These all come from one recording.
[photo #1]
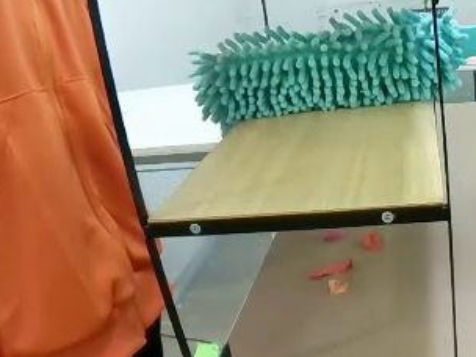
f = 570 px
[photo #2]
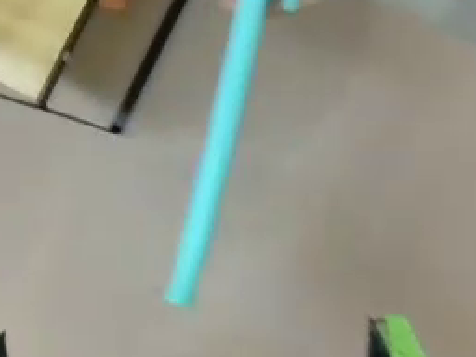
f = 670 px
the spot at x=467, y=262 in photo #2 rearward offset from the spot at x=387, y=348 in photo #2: 39.7 cm
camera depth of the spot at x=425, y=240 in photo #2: 53.4 cm
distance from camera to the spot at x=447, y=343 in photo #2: 52.9 cm
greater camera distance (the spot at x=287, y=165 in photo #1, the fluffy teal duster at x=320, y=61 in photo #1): the fluffy teal duster at x=320, y=61 in photo #1
